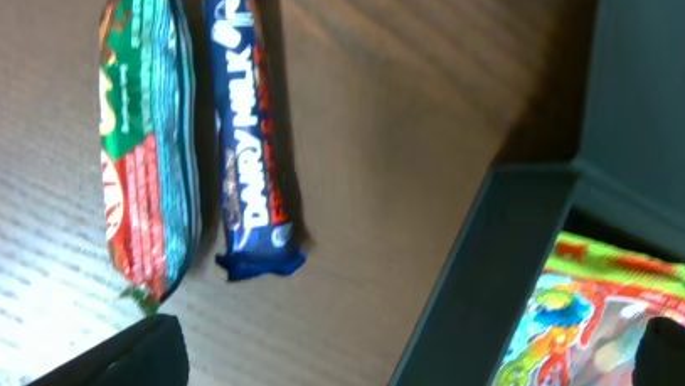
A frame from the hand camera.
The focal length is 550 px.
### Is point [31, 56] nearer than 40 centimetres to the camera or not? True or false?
true

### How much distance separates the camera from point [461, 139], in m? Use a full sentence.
The estimated depth of point [461, 139] from the camera is 0.268 metres.

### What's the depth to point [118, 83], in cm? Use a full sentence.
The depth of point [118, 83] is 21.9 centimetres.

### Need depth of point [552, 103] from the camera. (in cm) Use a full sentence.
The depth of point [552, 103] is 27.3 centimetres.

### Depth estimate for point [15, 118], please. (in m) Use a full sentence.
Point [15, 118] lies at roughly 0.245 metres from the camera.

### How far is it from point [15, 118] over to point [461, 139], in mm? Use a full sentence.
In the real scene, point [15, 118] and point [461, 139] are separated by 198 millimetres, point to point.

